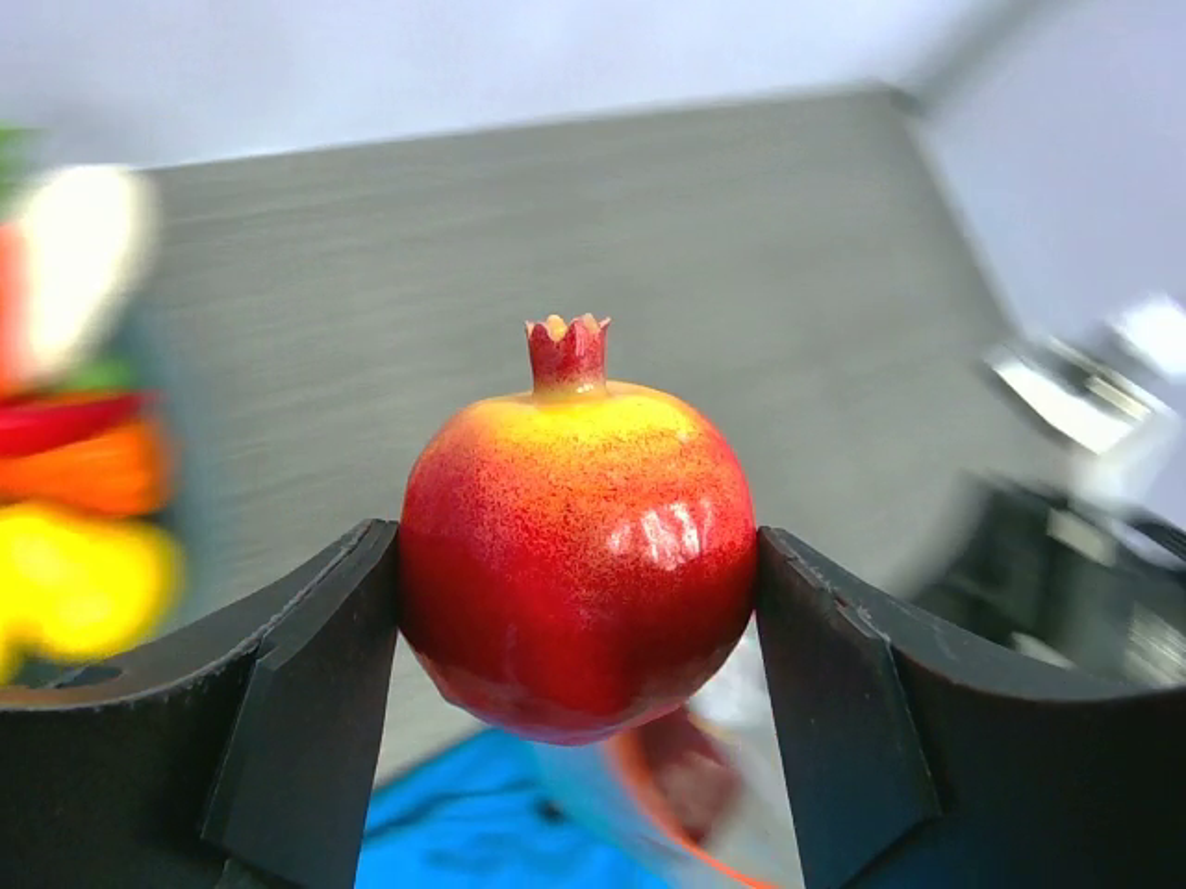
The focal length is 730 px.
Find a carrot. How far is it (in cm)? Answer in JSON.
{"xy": [113, 473], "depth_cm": 37.8}
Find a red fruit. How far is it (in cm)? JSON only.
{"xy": [579, 536], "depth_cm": 11.4}
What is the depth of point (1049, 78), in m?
0.672
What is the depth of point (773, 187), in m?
0.666
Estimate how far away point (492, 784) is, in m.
0.435
